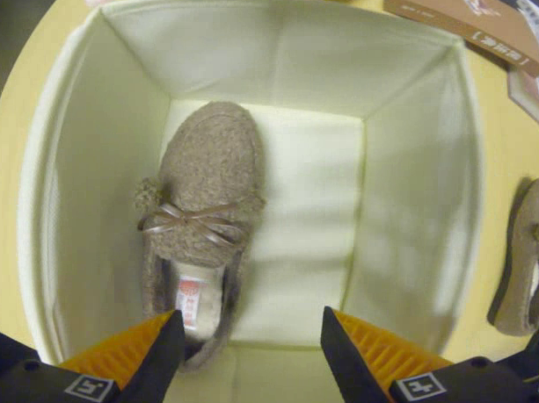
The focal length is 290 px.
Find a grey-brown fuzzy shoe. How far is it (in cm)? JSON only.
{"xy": [198, 205], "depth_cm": 17.5}
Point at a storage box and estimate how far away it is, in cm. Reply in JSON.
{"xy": [346, 75], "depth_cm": 16.8}
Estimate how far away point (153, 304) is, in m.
0.190
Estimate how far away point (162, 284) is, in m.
0.193
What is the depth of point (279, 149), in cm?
24.4
